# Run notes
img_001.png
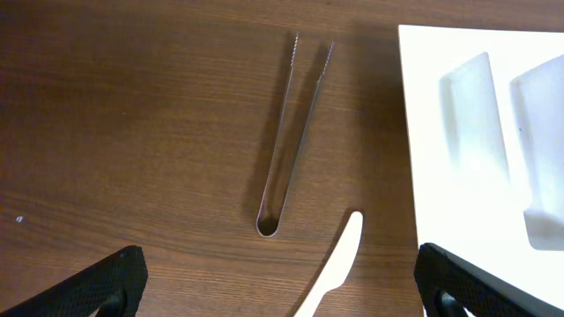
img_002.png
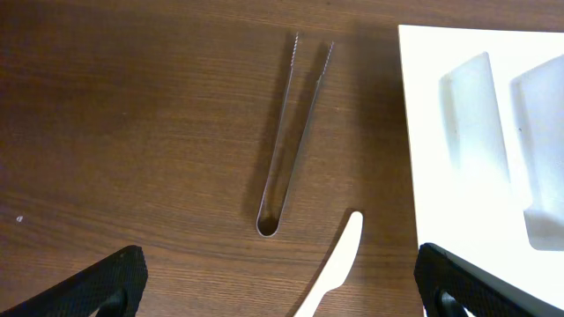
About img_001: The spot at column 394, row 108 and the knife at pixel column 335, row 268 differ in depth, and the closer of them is the knife at pixel column 335, row 268.
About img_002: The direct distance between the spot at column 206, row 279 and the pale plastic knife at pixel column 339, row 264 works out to 13 cm.
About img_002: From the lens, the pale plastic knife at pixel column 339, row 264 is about 27 cm away.
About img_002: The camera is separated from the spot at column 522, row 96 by 32 cm.
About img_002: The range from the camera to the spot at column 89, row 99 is 31 cm.
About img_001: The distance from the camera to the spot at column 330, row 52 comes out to 34 cm.
